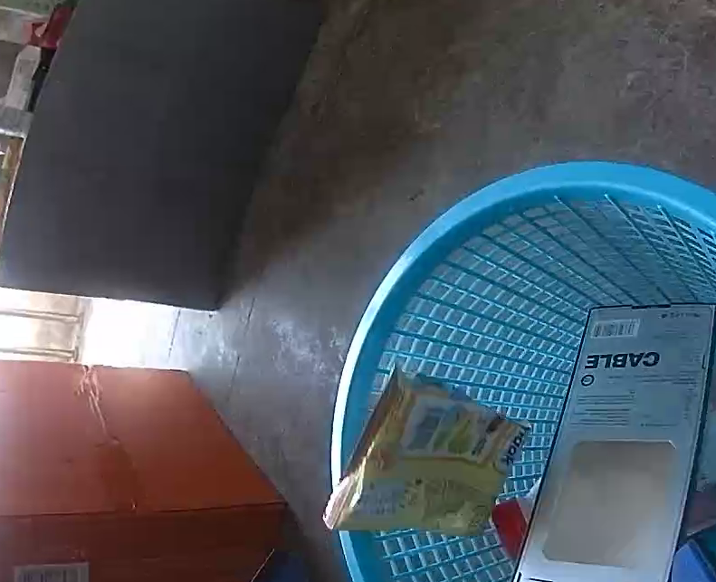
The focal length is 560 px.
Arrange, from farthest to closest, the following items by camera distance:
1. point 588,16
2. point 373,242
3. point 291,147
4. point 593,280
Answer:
point 291,147
point 373,242
point 588,16
point 593,280

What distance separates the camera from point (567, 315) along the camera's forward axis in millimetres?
311

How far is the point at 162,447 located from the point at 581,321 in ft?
2.061

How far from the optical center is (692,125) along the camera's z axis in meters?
0.367

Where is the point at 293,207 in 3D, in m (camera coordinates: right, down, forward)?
(-0.095, -0.121, 0.806)

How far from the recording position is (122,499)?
600 millimetres

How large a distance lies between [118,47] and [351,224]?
474 millimetres

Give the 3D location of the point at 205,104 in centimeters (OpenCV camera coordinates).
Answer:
(-25.3, -30.3, 84.6)

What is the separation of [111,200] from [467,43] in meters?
0.553

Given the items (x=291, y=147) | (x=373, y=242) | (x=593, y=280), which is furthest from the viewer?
(x=291, y=147)

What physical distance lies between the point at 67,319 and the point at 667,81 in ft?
7.407

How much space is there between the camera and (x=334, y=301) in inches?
26.56

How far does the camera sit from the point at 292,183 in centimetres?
82.9

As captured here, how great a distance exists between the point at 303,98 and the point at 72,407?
1.927 ft

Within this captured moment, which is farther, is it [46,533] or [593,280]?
[46,533]

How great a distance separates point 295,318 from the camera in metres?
0.738

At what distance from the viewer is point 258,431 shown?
77.5 centimetres

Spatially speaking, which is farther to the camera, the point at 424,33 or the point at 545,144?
the point at 424,33

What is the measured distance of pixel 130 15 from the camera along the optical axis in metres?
0.728

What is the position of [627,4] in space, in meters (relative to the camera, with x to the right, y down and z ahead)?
(0.228, -0.285, 0.437)

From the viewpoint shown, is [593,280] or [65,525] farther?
[65,525]

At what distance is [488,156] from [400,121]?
0.536ft

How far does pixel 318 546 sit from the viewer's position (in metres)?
0.629
